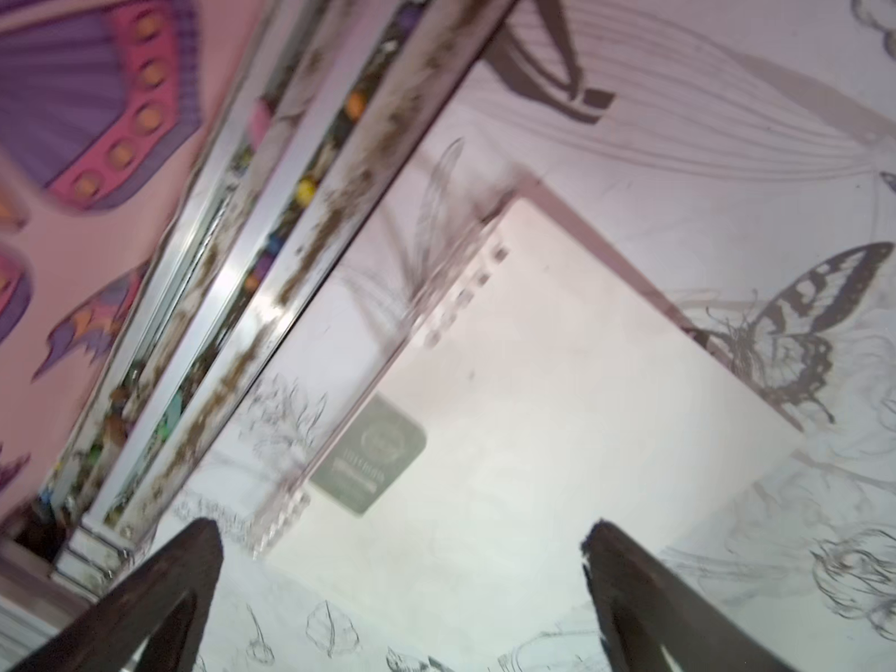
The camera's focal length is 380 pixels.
The side of the image the small cream notebook must move toward to reach the grey label is the left.
As seen in the photo, from the leaf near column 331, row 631 the gripper is off to the right.
depth from camera, the small cream notebook vs the leaf: closer
Sliding the leaf over to the small cream notebook would move it in the image in this vertical direction: up.
Sliding the leaf over to the grey label would move it in the image in this vertical direction: up.
